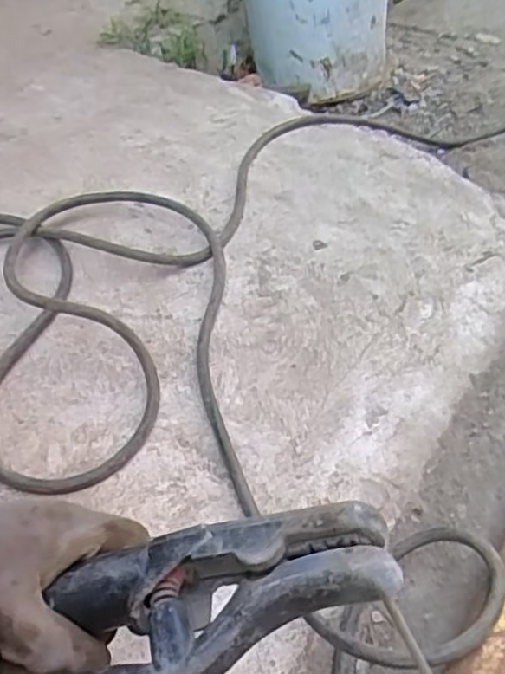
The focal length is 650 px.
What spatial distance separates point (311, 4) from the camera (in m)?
1.252

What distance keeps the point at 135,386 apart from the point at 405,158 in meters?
0.614

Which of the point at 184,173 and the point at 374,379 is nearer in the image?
the point at 374,379

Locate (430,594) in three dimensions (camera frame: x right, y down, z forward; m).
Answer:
(0.160, 0.233, 0.585)

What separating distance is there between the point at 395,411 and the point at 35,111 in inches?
28.50

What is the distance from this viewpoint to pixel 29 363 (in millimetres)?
673

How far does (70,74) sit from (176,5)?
1.276 feet

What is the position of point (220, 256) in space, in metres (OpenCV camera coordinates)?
(-0.039, -0.096, 0.784)

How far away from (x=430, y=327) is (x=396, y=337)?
2.02 inches

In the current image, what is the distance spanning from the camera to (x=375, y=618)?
22.30 inches

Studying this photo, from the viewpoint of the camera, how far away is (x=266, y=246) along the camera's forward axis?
0.836m

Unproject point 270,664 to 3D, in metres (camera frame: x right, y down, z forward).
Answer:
(0.015, 0.267, 0.525)

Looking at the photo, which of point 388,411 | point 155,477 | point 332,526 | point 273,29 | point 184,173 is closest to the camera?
point 332,526

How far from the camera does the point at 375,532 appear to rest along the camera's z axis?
295 mm

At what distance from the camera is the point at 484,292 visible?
0.837 m

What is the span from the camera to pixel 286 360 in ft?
2.324

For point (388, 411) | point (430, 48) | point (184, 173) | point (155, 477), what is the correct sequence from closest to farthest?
point (155, 477) → point (388, 411) → point (184, 173) → point (430, 48)

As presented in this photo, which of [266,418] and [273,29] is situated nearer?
[266,418]

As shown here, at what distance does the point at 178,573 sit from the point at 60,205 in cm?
60.0

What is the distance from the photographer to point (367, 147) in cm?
104.3

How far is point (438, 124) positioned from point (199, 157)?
1.790 ft

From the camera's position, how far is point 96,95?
1.074 m

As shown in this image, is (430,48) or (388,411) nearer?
(388,411)
